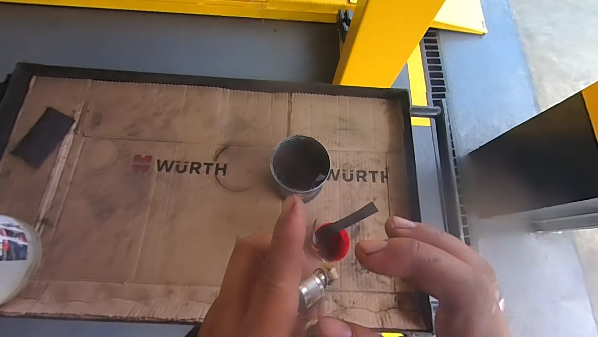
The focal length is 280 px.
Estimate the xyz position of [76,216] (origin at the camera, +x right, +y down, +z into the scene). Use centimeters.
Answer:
(-40.6, 8.7, 50.4)

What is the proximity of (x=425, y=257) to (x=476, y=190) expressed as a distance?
151.0 cm

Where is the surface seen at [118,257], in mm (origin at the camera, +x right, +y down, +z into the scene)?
(-316, 156, 485)

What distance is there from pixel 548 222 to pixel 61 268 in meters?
1.66

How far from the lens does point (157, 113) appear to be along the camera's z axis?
1.858ft

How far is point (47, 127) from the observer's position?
1.787ft

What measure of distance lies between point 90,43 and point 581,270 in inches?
112.23

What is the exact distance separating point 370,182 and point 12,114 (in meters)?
0.71

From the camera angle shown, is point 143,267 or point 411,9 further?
point 411,9

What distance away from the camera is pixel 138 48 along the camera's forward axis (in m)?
1.67

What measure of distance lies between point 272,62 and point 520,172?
1376 millimetres

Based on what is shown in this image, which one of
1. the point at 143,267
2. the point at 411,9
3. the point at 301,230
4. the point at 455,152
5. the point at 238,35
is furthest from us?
the point at 238,35

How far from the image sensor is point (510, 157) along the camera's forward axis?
1208mm

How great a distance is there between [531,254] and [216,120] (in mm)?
1533

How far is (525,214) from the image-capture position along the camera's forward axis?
3.948 feet

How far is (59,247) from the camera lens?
1.585 ft

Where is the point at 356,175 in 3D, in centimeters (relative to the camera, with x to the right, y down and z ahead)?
(11.6, 1.4, 55.6)

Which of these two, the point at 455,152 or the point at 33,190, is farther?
the point at 455,152

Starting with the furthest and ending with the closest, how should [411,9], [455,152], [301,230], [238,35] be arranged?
[238,35] → [455,152] → [411,9] → [301,230]

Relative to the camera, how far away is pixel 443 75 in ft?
5.08

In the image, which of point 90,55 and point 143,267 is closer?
point 143,267

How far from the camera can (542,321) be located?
1231 millimetres

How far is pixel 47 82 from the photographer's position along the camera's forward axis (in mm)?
564
